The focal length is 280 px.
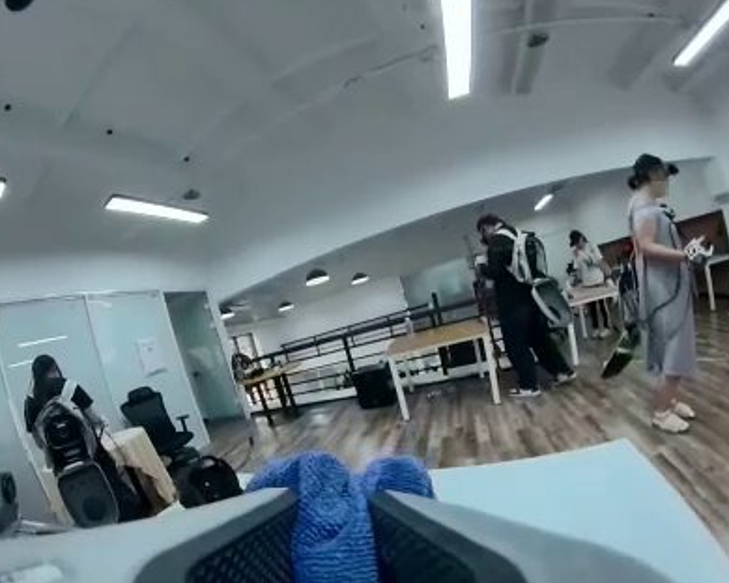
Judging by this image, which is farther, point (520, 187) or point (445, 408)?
point (520, 187)

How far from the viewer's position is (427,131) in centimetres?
353.7

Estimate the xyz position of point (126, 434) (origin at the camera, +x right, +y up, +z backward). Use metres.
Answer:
(-2.168, -1.205, -1.815)

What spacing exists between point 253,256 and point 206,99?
7.410ft

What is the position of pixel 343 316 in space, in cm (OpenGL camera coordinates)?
(-43.8, -51.1, -575.3)

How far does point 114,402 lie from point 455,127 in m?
5.224

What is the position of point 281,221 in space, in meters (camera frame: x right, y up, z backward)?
(-1.188, 1.043, -4.020)

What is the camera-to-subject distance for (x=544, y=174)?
3194mm

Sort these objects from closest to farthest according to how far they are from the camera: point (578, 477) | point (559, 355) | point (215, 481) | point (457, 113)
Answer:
point (578, 477)
point (215, 481)
point (559, 355)
point (457, 113)

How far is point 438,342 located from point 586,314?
9.995 ft

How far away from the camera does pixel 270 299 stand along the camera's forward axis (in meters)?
5.342

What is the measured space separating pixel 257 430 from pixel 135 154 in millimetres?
3690

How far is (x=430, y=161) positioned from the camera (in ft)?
11.618

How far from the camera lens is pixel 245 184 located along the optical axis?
393.5cm

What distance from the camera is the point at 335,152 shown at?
3791 millimetres

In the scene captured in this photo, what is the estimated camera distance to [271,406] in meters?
4.217

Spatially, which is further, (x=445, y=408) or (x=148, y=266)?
(x=148, y=266)

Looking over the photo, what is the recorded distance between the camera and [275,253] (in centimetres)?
406.0

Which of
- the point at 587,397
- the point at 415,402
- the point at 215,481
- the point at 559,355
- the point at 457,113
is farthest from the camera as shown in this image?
the point at 457,113

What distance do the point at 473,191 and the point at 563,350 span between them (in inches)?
91.65

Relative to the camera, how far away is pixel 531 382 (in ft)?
7.573

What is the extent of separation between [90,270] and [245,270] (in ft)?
7.059

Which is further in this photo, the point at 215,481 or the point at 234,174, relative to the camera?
the point at 234,174
